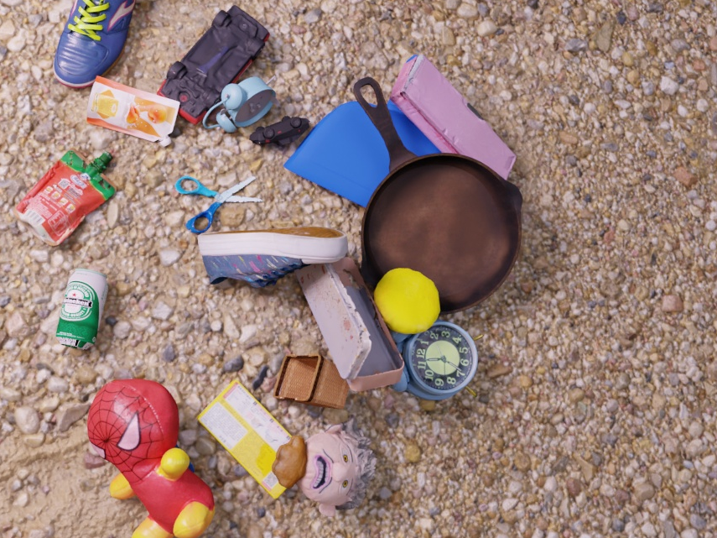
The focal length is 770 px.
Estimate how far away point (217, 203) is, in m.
1.10
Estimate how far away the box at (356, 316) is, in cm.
102.2
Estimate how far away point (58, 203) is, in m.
1.03
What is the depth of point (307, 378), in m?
1.00
